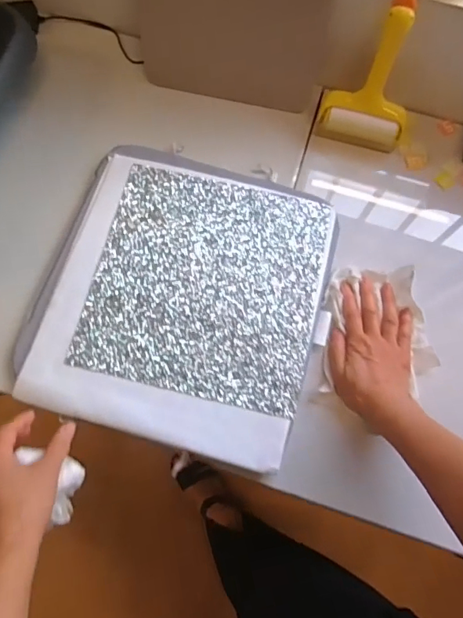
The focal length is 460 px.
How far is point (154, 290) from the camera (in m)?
0.623
